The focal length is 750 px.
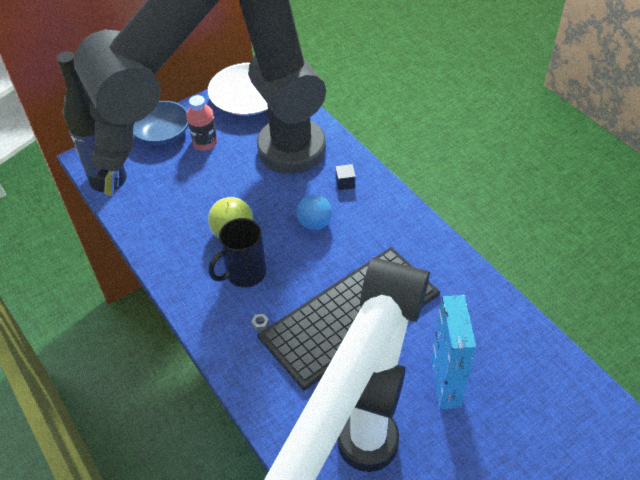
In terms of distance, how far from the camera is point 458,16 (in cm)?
300.8

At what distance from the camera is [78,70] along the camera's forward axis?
1234 mm

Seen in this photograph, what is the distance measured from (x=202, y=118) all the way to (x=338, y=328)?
535 mm

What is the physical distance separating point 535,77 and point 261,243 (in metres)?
1.814

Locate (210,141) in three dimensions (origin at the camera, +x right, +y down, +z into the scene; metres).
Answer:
(-0.227, -0.205, 1.560)

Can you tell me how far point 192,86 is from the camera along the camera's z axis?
182.4 cm

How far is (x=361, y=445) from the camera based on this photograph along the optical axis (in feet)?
3.610

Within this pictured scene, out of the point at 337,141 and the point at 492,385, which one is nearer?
the point at 492,385

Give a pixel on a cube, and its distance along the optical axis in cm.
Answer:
(345,177), 146.5 cm

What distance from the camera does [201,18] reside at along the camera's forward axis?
3.937 ft

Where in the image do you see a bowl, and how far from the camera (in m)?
(162, 124), 1.621 m

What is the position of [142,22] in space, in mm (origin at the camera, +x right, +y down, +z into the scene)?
(-278, -340, 1175)

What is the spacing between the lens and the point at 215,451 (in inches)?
73.64

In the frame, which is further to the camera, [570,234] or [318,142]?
[570,234]

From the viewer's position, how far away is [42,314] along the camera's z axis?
2.145 m

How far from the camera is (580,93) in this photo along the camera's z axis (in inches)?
101.85

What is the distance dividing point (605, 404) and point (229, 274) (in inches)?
25.89

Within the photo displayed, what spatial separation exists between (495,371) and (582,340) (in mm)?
927

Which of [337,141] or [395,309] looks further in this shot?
[337,141]
